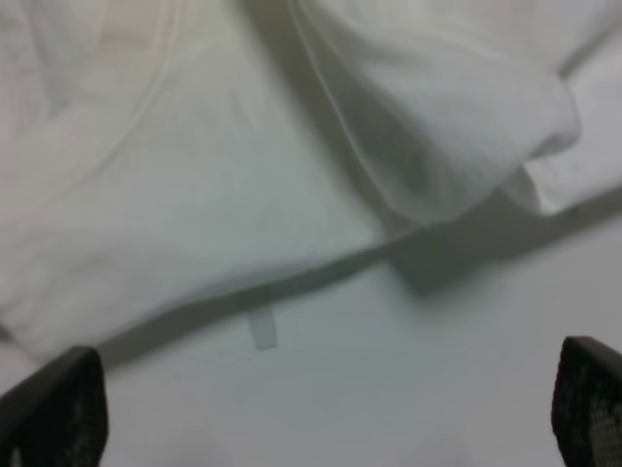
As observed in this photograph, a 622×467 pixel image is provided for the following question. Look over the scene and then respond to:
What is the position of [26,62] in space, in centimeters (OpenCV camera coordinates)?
(-10.0, -6.2, 21.0)

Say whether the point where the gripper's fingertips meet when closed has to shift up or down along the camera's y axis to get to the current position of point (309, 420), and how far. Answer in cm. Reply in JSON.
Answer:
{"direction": "down", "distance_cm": 3.6}

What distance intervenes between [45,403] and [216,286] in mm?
108

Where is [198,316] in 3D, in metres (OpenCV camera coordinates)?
(-0.039, 0.028, 0.209)

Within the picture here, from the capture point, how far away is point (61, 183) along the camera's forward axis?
0.650ft

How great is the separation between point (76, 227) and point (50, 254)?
12 mm

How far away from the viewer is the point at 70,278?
0.629ft

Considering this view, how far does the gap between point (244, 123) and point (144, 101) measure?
0.120ft

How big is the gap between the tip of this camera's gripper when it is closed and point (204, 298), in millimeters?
93

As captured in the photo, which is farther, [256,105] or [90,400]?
[256,105]

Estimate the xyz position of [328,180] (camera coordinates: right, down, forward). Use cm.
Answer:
(0.7, -2.1, 21.3)

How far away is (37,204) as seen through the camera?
195mm

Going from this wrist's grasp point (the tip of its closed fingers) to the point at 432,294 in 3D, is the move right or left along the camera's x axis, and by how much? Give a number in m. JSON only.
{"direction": "right", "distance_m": 0.043}

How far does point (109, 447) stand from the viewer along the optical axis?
20.5 cm

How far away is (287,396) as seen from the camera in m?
0.213

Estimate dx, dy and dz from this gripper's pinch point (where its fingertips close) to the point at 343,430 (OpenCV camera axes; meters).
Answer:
(0.008, 0.041, 0.098)

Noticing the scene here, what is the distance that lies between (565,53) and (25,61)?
0.200 m

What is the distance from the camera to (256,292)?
0.212 m

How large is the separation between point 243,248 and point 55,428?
11.1 cm

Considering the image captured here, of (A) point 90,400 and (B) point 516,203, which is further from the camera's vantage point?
(B) point 516,203

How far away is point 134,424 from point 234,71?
0.430 feet

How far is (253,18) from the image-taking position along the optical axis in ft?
0.702

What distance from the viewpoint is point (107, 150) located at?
0.203m

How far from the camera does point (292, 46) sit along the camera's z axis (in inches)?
8.47
